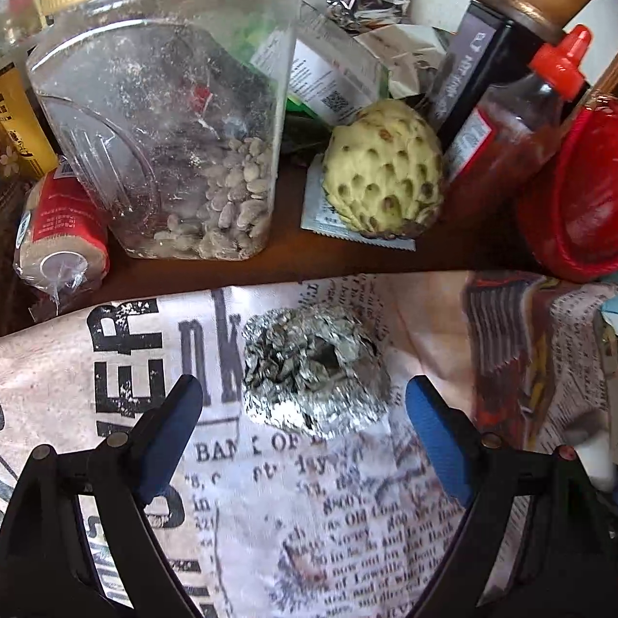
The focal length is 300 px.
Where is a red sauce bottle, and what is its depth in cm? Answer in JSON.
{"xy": [511, 129], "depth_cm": 11.2}
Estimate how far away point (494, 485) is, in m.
0.052
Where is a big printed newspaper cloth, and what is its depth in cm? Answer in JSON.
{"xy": [302, 521], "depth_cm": 11.6}
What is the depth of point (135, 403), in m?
0.123
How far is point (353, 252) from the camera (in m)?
0.172
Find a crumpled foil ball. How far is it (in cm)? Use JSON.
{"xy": [312, 371], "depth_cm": 12.0}
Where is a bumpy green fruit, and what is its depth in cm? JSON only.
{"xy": [382, 175], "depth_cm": 12.7}
